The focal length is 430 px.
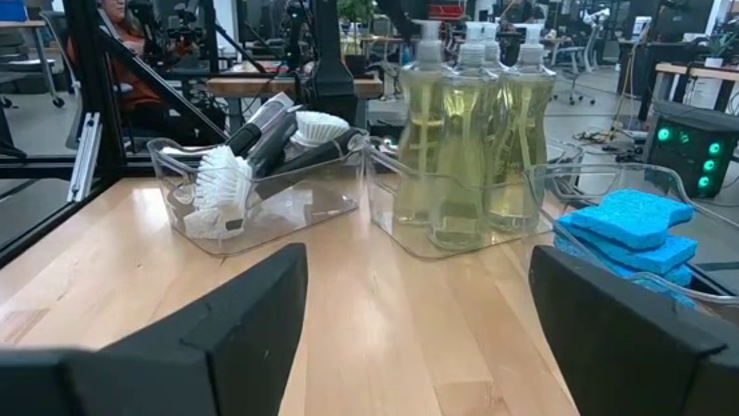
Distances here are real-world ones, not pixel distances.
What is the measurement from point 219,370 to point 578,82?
471.7 cm

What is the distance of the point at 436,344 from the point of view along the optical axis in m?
0.374

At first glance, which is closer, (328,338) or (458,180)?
(328,338)

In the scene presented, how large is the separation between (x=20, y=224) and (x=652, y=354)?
74.1 centimetres

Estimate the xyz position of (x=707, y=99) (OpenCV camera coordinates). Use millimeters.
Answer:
(2425, -780, 3007)

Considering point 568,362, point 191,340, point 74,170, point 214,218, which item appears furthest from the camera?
point 74,170

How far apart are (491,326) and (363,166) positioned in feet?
0.959

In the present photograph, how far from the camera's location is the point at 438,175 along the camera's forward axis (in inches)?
18.85

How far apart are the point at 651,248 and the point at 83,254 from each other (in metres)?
0.597

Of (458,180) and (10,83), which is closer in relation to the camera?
(458,180)

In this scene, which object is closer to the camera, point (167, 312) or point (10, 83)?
point (167, 312)

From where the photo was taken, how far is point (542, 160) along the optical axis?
52.5cm

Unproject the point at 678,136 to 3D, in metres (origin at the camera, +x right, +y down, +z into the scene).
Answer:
(2.085, -0.482, 2.842)

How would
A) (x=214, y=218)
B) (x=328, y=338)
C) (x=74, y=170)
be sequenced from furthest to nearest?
(x=74, y=170)
(x=214, y=218)
(x=328, y=338)

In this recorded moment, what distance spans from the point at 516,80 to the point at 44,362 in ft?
1.740

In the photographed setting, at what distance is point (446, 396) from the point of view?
1.055 ft

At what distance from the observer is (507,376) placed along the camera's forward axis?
34.0 centimetres

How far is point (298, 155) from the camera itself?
22.20 inches

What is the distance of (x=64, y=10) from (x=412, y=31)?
0.517m

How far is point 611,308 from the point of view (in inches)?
2.94

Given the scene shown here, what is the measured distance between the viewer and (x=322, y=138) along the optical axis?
564 millimetres

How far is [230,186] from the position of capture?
473mm

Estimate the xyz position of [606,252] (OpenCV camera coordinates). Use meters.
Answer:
(0.211, 0.040, 0.380)
